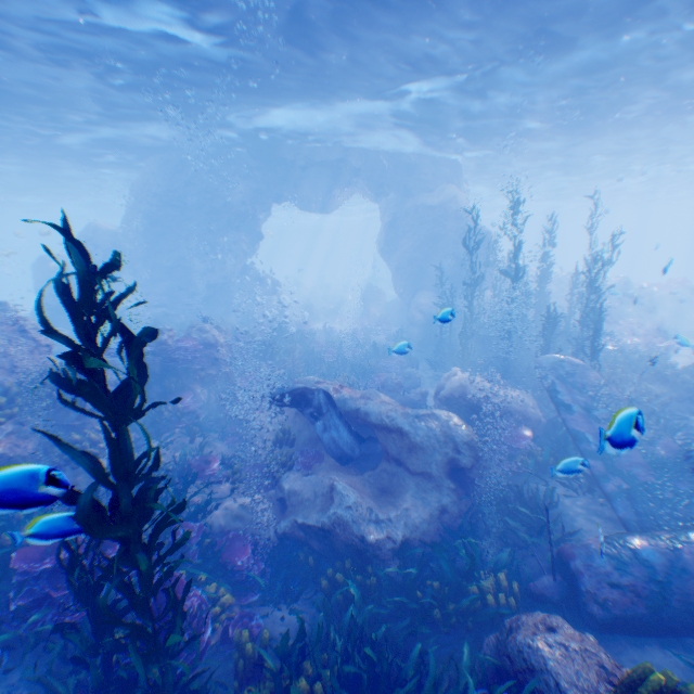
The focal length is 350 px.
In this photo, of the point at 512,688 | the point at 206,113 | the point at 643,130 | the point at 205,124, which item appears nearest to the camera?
the point at 512,688

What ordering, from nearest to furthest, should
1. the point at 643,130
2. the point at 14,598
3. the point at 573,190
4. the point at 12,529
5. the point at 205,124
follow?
1. the point at 14,598
2. the point at 12,529
3. the point at 205,124
4. the point at 643,130
5. the point at 573,190

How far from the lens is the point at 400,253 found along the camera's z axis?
2555cm

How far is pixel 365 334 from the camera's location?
24.7 metres

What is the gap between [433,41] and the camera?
11547mm

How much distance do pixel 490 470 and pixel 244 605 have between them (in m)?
6.54

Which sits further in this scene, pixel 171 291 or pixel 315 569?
pixel 171 291

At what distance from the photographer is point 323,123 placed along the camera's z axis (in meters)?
18.4

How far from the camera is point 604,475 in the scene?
26.7ft

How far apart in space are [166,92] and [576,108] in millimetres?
19184

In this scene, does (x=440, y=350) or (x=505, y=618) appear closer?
(x=505, y=618)

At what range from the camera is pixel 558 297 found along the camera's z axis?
1090 inches

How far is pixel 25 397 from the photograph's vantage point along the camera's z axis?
9070 millimetres

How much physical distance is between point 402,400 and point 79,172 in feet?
105

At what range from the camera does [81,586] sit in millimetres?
3891

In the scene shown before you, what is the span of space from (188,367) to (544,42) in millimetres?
16629

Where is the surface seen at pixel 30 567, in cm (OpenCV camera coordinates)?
(-470, 328, 516)

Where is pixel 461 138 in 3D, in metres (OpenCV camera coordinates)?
(6.98, -12.74, 21.17)

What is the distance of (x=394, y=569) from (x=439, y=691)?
6.82 ft

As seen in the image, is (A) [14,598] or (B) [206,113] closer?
(A) [14,598]

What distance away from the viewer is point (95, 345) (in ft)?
10.5

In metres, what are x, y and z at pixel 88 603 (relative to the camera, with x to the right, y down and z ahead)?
(-2.96, 2.93, 3.97)

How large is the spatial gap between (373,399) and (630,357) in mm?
14267
